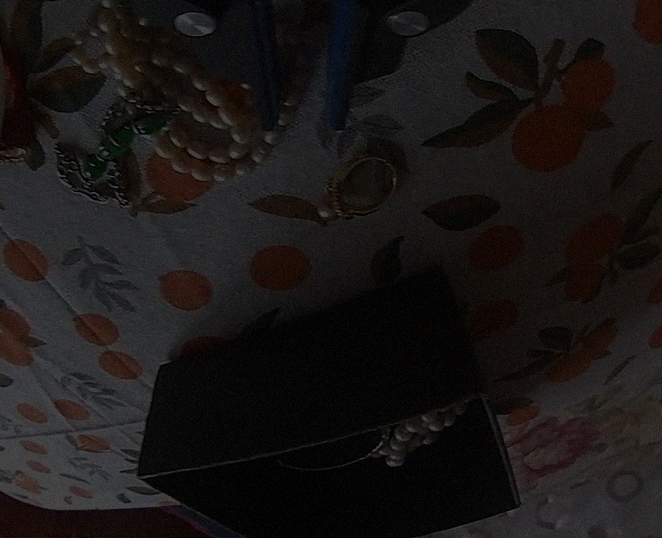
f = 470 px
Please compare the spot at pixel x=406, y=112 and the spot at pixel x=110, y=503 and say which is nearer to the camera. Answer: The spot at pixel x=406, y=112.
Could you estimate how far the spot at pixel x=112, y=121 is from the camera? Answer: 12.1 centimetres.
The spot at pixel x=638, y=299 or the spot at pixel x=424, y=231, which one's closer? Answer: The spot at pixel x=424, y=231.
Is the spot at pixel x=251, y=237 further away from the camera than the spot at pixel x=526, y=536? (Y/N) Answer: N.
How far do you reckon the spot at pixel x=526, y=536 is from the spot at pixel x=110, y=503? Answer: 184.9 centimetres.
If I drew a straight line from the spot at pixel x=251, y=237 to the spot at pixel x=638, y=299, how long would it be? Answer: 18.2 centimetres.
